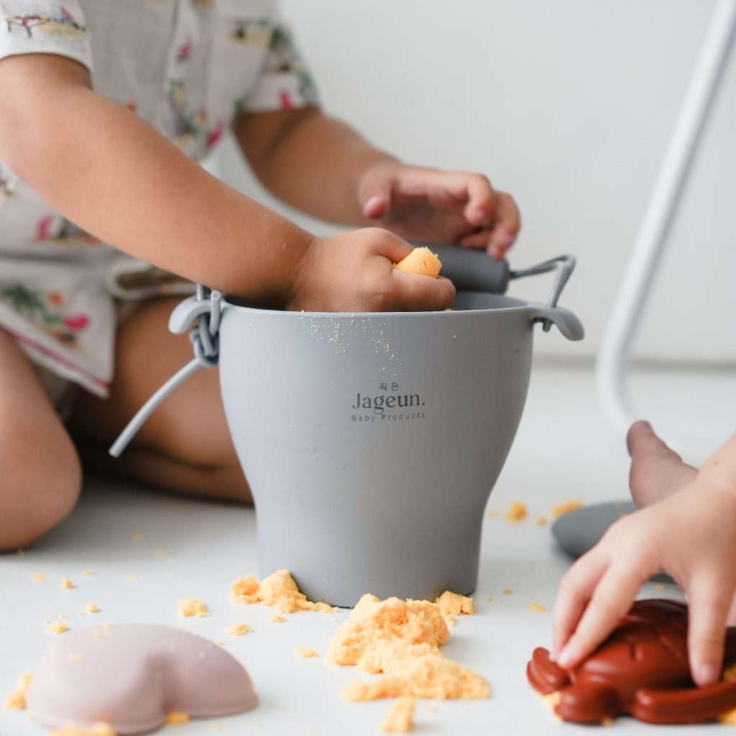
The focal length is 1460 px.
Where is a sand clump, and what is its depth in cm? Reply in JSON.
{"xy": [400, 652], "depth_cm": 56.2}
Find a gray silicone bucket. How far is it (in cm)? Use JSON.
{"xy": [375, 435], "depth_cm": 60.4}
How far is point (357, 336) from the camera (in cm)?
59.4
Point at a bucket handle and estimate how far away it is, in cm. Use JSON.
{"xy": [208, 336], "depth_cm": 64.3}
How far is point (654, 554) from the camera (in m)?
0.524
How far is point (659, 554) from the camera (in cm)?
52.5
